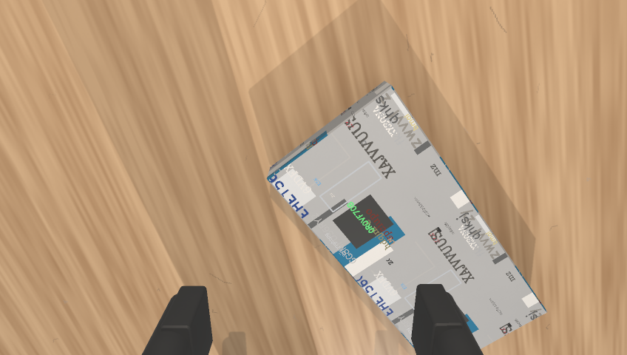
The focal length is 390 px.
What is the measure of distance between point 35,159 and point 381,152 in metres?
0.187

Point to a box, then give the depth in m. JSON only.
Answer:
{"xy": [401, 218], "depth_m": 0.205}

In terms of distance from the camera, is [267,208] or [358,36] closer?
[358,36]

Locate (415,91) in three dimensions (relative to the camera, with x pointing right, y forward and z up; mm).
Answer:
(53, 202, 45)

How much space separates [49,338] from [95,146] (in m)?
0.141

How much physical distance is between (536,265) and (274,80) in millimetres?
192

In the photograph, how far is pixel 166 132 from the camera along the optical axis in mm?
209

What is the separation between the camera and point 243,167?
21.6 centimetres

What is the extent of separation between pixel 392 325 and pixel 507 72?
16.7 cm

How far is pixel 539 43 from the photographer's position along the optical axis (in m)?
0.194

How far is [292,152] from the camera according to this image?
207 mm

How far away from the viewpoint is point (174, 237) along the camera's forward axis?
0.231 meters

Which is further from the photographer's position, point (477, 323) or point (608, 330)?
point (608, 330)

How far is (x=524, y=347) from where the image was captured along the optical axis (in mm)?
261

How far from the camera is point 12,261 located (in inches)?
9.26

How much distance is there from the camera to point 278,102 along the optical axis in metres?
0.203

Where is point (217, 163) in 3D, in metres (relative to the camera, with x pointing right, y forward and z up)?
(-0.053, 0.215, 0.008)

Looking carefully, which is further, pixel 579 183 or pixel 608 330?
pixel 608 330
